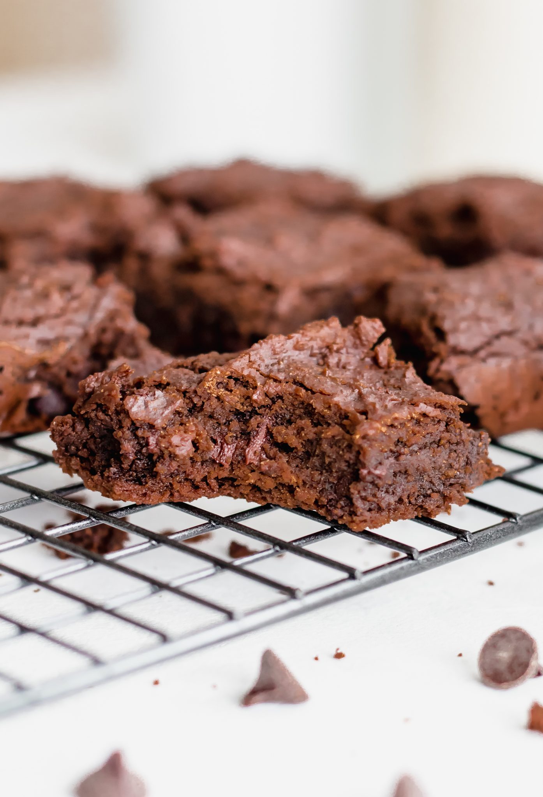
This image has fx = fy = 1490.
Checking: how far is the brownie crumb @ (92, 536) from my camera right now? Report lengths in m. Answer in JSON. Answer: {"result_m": 0.258}
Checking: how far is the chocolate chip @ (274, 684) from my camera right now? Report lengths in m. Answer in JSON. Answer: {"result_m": 0.215}
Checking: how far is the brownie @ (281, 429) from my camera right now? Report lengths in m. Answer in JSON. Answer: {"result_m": 0.237}
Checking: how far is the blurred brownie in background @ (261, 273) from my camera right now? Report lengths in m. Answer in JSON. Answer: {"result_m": 0.300}
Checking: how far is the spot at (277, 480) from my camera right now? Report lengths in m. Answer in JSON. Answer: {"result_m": 0.238}
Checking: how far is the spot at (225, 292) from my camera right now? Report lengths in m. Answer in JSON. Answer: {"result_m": 0.303}
